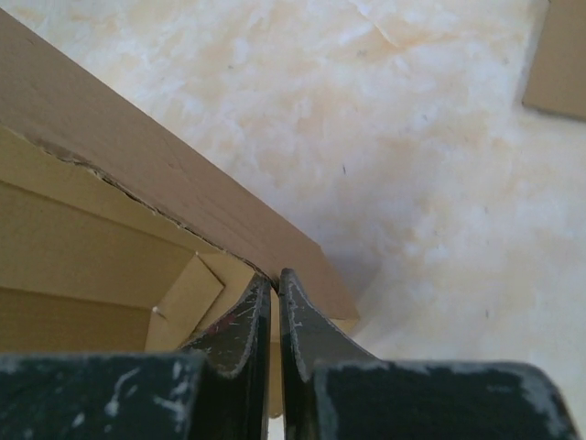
is pixel (222, 115) behind pixel (120, 302) depth-wise
(yes/no) yes
need distance pixel (213, 70) to pixel (222, 115) 4.4 centimeters
How far would I have to move to get from pixel (120, 302) to pixel (277, 173) in a straight line? 12.9 centimeters
Could you figure out which of pixel (273, 177) and pixel (504, 172) is farther away? pixel (273, 177)
Give me the direct distance from pixel (510, 377) to pixel (273, 177). 23.6 centimeters
Pixel (277, 173) nearer to the lens than pixel (510, 377)? (yes/no) no
